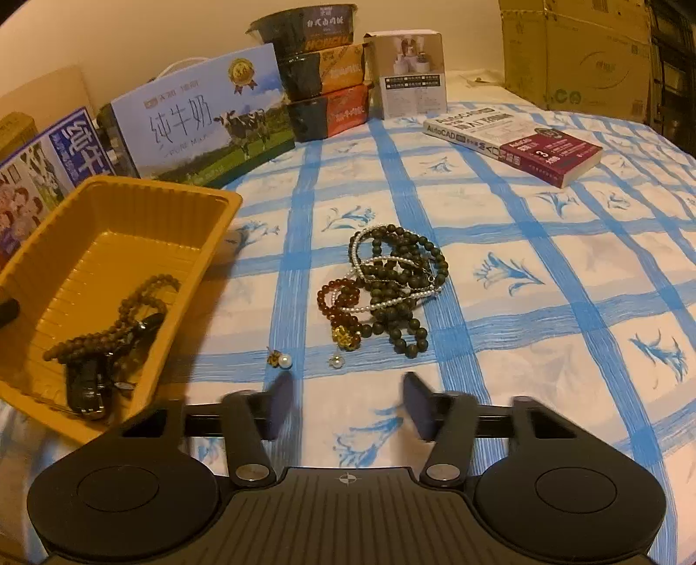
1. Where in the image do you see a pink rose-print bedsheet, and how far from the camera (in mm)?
I'd need a view that shows the pink rose-print bedsheet, and this one doesn't.
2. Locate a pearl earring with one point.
<281, 360>
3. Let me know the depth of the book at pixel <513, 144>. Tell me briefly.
Somewhere near 381mm.
